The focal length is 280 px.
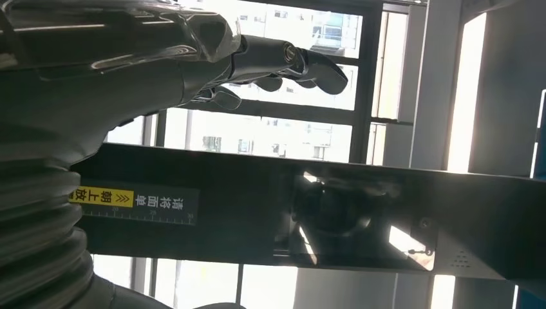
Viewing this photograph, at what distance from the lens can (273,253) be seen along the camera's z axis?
0.370 metres

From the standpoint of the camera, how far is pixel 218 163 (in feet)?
1.185

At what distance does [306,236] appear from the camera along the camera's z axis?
1.223 ft

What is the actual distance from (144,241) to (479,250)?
463 millimetres

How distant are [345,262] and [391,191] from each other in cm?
11.6

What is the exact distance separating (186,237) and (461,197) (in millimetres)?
382

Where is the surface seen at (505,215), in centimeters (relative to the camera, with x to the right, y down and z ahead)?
(33.2, 8.4, 39.3)

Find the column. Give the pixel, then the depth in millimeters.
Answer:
(310, 212), 372 millimeters

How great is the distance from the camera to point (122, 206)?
1.161 ft

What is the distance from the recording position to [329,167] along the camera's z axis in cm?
37.2

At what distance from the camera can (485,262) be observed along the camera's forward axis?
0.393m

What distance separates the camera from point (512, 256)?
1.300ft

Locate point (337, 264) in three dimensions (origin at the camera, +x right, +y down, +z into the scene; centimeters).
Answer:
(8.6, 14.6, 37.5)

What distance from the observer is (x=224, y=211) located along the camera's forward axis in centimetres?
36.4
